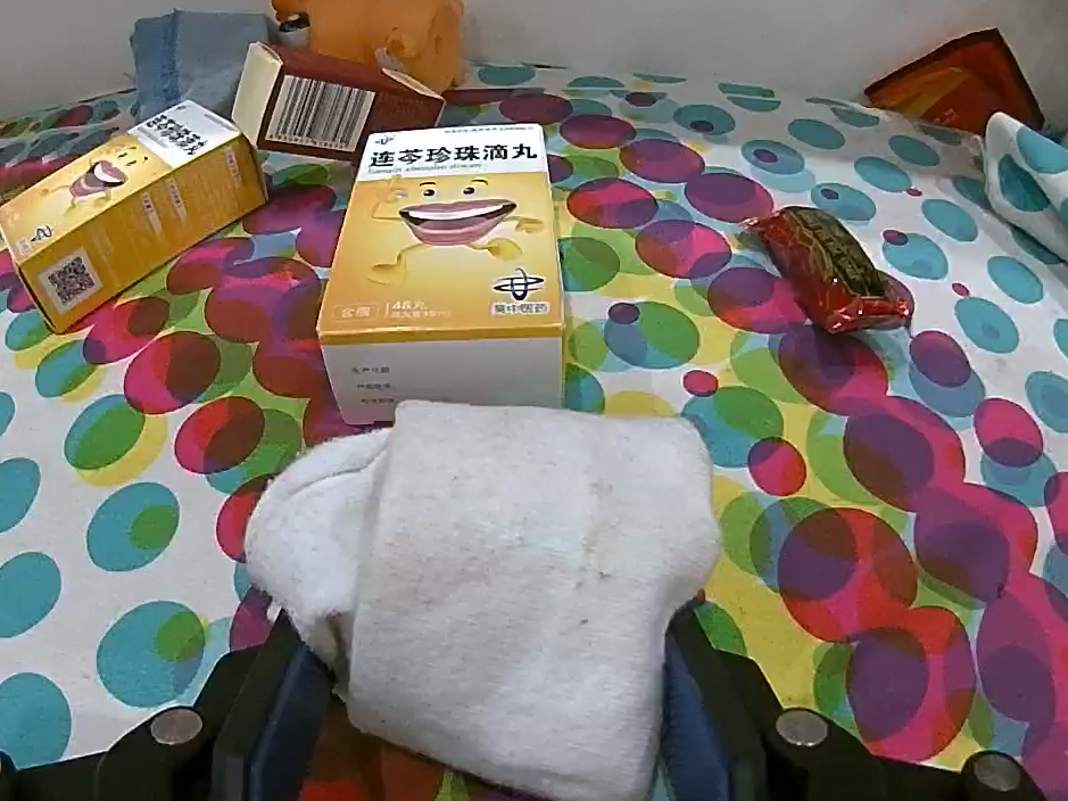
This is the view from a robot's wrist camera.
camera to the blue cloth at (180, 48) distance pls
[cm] about 23.3 cm
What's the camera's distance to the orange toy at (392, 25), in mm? about 232 mm
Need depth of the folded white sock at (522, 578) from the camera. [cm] about 9.3 cm
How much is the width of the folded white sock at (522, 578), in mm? about 63 mm
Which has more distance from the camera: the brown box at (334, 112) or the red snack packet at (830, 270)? the brown box
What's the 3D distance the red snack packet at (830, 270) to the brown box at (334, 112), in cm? about 15.0 cm
